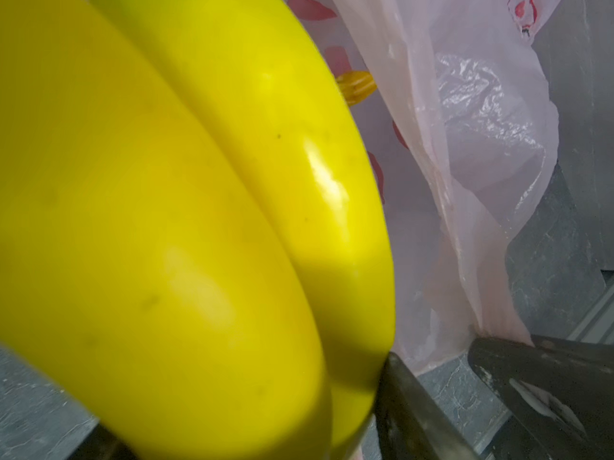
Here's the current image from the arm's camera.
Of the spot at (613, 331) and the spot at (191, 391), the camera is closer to the spot at (191, 391).
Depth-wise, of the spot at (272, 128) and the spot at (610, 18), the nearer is the spot at (272, 128).
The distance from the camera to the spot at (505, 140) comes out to 0.18 metres.
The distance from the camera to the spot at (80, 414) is 0.21 metres.
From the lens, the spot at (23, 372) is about 0.19 metres away.
